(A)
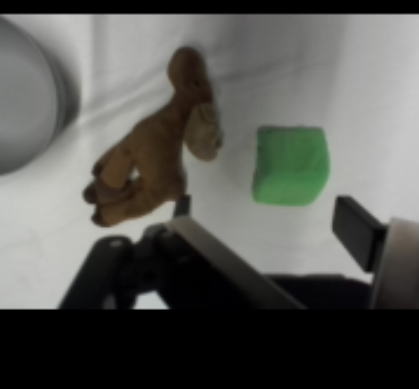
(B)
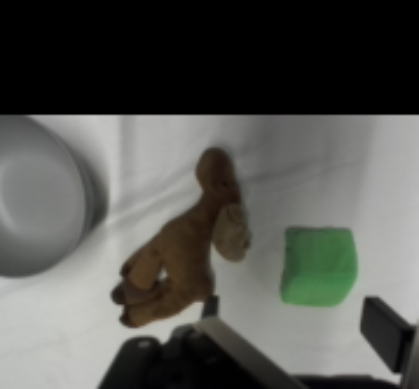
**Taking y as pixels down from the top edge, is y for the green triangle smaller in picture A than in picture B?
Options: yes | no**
yes

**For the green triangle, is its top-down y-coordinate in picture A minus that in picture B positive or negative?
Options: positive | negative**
negative

